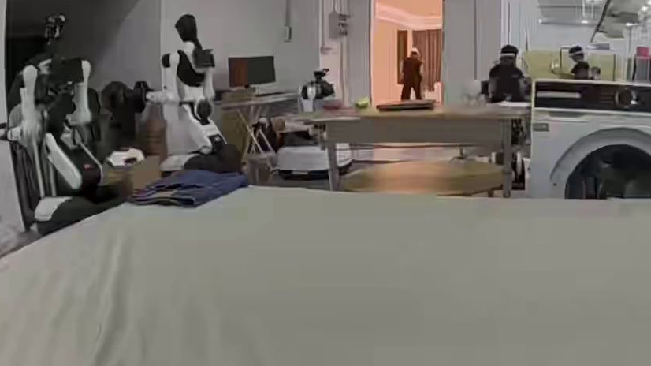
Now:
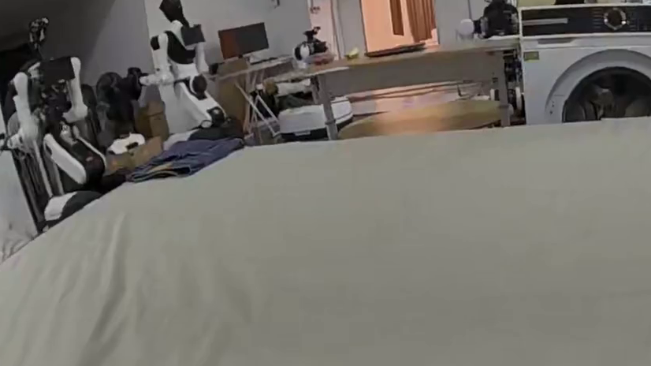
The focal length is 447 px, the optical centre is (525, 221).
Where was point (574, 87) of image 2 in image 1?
[580, 161]
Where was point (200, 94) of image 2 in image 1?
[203, 118]
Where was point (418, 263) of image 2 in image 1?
[437, 339]
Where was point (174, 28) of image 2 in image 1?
[186, 48]
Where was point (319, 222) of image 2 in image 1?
[331, 282]
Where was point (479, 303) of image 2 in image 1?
out of view
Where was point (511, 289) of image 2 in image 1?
out of view
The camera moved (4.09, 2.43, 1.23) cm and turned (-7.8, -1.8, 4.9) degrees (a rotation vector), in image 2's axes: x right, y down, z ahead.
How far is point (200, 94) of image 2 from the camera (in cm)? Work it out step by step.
Match in image 1: (203, 118)
Lens distortion: too large to triangulate
Estimated depth ~ 304.1 cm
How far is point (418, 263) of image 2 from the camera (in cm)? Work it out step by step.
Match in image 1: (437, 339)
Lens distortion: small
With the camera's turn undone = (437, 339) rotated by (7.8, 1.8, -4.9) degrees = (461, 282)
Parallax in x = 461 - 418 = 43 px
Pixels from centre = 461 - 525 = -64 px
Depth = (focal length * move right - pixels from centre * move ahead) / parallax = (447 * 4.09 - (-64) * 1.23) / 43 = (1828.23 - (-78.72)) / 43 = 1906.95 / 43 = 44.3 cm
